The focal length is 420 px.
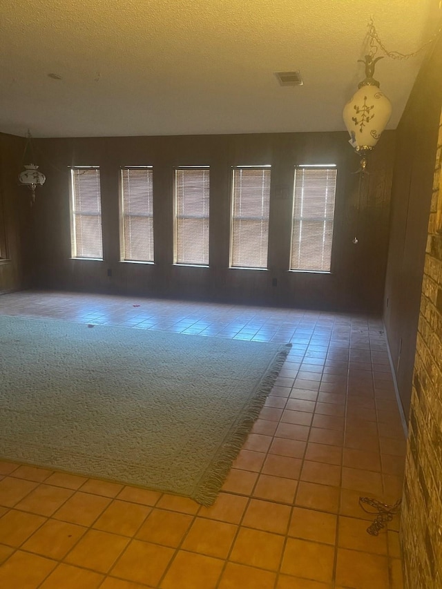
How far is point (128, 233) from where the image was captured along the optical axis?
659cm

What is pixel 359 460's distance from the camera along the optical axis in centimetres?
233

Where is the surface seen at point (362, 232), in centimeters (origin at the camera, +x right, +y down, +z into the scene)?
(188, -82, 560)

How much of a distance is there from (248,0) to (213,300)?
14.6 ft

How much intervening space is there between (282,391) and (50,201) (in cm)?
532

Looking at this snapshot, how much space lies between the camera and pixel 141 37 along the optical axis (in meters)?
2.72

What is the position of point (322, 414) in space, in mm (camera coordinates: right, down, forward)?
(689, 812, 2854)

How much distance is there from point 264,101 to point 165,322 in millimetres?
2658

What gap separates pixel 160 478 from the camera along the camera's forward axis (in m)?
2.14

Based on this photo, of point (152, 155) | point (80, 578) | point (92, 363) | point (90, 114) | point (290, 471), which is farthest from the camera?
point (152, 155)

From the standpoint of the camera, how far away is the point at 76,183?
21.9 ft

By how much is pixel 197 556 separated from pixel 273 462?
29.5 inches

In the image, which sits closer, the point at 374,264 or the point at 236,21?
the point at 236,21

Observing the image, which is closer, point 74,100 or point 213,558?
point 213,558

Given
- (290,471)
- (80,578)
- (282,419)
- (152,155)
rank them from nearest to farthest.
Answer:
(80,578) → (290,471) → (282,419) → (152,155)

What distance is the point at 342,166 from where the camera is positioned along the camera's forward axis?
5531 mm

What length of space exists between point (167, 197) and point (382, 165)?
2983 mm

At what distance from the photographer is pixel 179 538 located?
1.75 metres

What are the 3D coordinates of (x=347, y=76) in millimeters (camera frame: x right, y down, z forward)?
(1013, -1738, 3373)

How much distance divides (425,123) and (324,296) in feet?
11.0

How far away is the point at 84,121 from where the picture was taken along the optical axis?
17.1 feet

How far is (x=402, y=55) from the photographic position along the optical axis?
2844mm

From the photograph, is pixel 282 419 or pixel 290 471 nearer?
pixel 290 471
